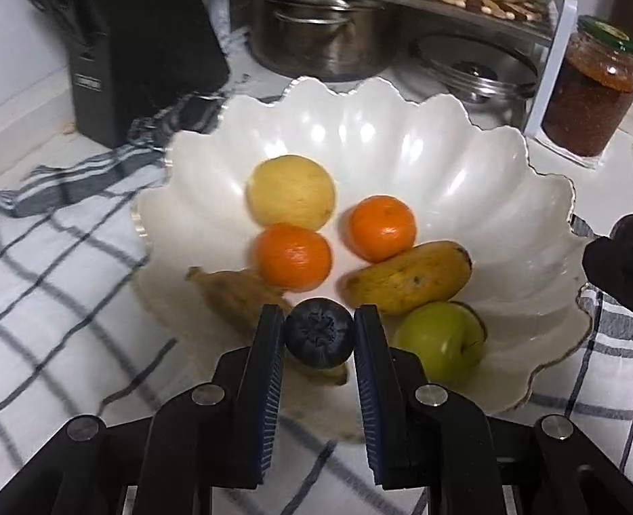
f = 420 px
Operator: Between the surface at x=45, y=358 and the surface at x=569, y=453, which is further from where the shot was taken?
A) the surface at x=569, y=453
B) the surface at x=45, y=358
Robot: B
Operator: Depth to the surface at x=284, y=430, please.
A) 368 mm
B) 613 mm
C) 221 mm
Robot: C
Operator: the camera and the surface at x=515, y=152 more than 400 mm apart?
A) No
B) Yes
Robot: A
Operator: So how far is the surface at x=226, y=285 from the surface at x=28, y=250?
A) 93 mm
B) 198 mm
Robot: B
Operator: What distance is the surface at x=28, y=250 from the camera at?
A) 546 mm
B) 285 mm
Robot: B
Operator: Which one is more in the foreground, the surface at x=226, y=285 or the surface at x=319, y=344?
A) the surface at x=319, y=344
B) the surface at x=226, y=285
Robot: A
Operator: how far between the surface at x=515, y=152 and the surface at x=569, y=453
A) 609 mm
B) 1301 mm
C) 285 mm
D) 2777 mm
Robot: C
